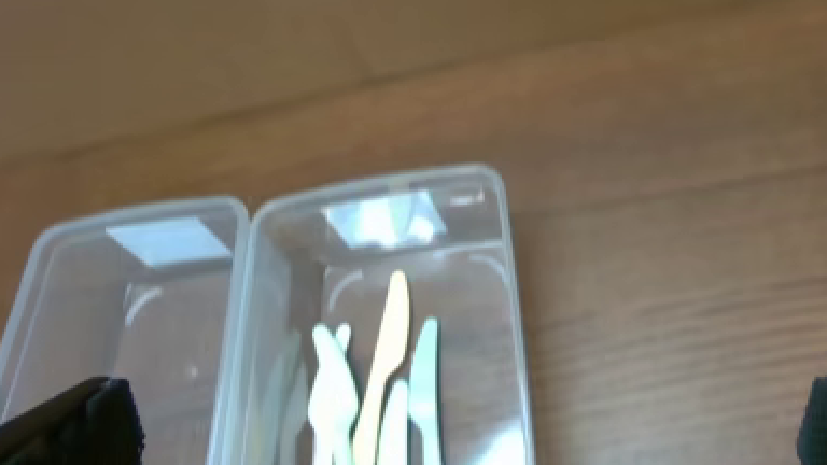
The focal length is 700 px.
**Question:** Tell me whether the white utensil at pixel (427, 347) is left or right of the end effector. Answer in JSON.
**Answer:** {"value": "left"}

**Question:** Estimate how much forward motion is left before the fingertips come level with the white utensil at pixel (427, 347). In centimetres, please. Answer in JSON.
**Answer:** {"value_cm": 33.4}

